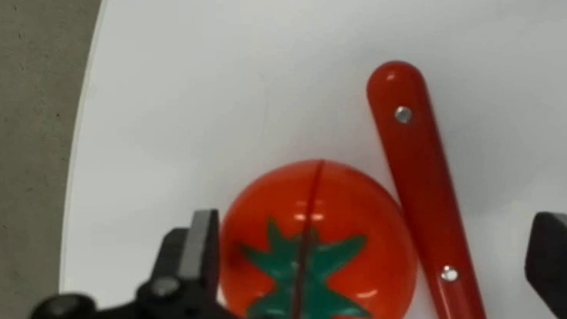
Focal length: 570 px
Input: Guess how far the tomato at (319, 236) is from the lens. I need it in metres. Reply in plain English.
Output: The tomato at (319, 236) appears at a camera distance of 0.162 m.
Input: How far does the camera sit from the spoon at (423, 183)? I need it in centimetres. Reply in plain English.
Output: The spoon at (423, 183) lies at roughly 17.8 cm from the camera.
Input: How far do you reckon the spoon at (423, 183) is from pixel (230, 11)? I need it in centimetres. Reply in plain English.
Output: The direct distance between the spoon at (423, 183) and pixel (230, 11) works out to 8.8 cm.
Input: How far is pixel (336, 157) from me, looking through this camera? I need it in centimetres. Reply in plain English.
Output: Pixel (336, 157) appears at a camera distance of 19.5 cm.
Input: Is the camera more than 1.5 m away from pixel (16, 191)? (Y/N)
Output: N.
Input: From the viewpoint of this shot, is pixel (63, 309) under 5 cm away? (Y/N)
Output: N.
